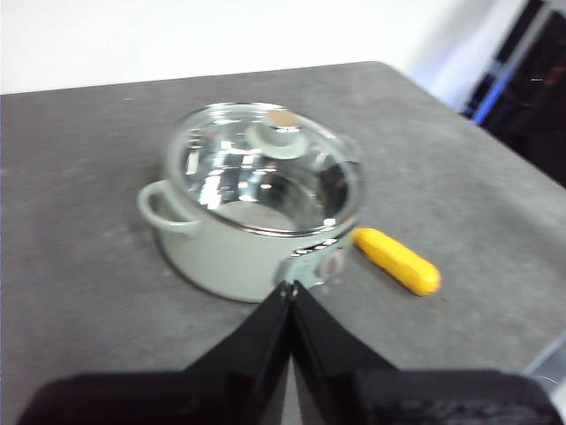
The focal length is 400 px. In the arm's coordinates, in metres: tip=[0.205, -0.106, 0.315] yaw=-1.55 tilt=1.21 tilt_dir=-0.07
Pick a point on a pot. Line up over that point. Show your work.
Pot: at (240, 252)
Going straight down, the gripper lands: below the image
Gap right in the image ≈ -0.008 m
Gap up in the image ≈ 0.196 m
Image right, in the arm's axes = (cos(yaw), sin(yaw)) = (cos(-1.55), sin(-1.55)) = (0.021, -1.000)
Image up, in the arm's axes = (-sin(yaw), cos(yaw)) = (1.000, 0.021)
Move = gap right * image right + gap up * image up = -0.008 * (0.021, -1.000) + 0.196 * (1.000, 0.021) = (0.196, 0.012) m
Goal = tip + move = (0.205, -0.106) + (0.196, 0.012) = (0.401, -0.094) m
Distance to move = sqrt(0.196^2 + 0.012^2) = 0.196 m
Lined up before the move (within 0.02 m)? 0.196 >= 0.02, so no
